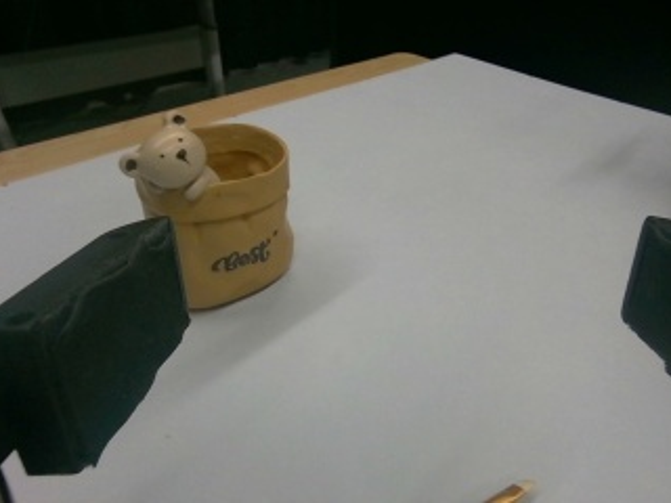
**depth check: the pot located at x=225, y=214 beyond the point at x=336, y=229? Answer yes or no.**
No

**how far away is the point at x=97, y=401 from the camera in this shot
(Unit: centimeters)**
6.5 centimeters

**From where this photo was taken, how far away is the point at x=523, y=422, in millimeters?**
205 millimeters

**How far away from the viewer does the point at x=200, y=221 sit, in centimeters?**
22.0 centimeters

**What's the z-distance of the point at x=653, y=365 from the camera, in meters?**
0.232 meters

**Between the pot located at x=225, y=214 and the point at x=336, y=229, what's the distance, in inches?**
4.4 inches

